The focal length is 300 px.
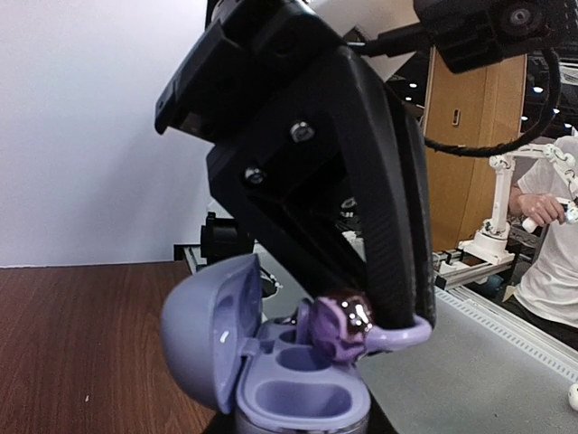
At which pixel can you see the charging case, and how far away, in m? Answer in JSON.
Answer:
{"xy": [302, 397], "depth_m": 0.054}

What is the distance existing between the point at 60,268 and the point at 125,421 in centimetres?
42.3

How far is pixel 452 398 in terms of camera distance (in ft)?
1.057

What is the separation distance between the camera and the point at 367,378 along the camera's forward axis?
0.362m

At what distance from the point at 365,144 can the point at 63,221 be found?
2.284 ft

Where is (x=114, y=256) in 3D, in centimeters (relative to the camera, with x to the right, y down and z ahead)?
(-41.2, 6.7, 60.0)

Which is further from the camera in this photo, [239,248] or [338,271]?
[239,248]

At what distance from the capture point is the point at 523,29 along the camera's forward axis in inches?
2.57

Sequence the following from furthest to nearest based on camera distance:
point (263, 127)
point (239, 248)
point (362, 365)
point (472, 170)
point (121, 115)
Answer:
point (472, 170) > point (121, 115) > point (239, 248) > point (362, 365) > point (263, 127)

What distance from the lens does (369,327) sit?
67 mm

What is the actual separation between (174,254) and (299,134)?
2.177 ft

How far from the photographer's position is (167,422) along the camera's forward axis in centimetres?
25.8

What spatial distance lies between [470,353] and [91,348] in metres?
0.575

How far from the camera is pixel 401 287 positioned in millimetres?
66

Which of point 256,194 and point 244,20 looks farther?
point 256,194

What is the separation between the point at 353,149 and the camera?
7.1 centimetres

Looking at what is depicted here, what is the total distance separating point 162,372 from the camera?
12.94 inches

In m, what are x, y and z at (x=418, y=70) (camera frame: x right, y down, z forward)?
(1.906, -2.440, 4.069)
